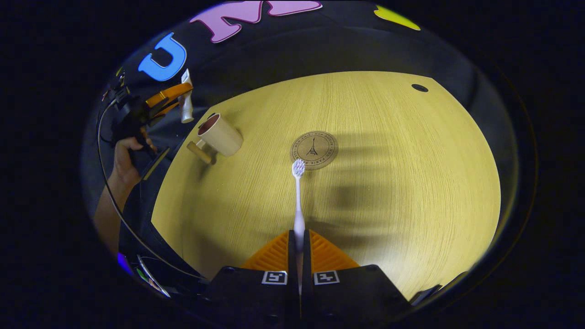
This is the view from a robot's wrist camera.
extra camera distance pixel x=246, y=108 compared to pixel x=378, y=134 (cm) = 22.1
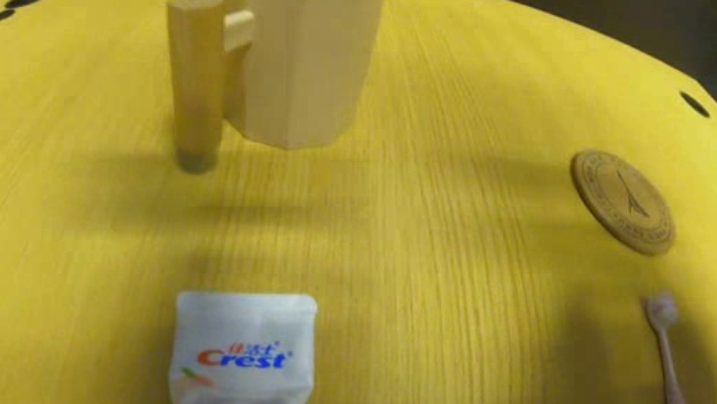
extra camera distance pixel x=498, y=210 compared to pixel x=103, y=214 (cm) = 6.1
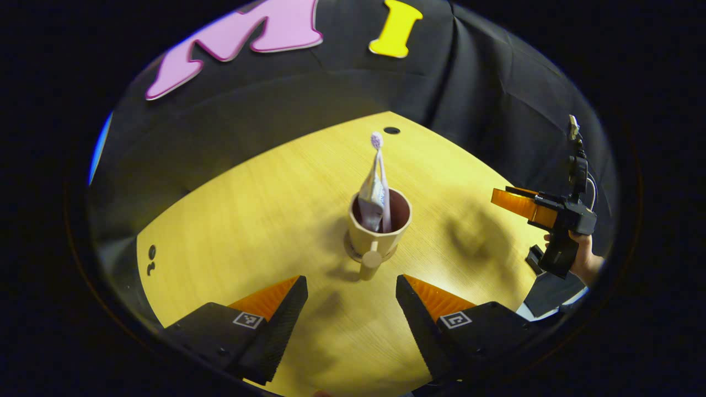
extra camera distance pixel x=464, y=188 compared to the round coaster located at x=353, y=255 (cm) = 6.5
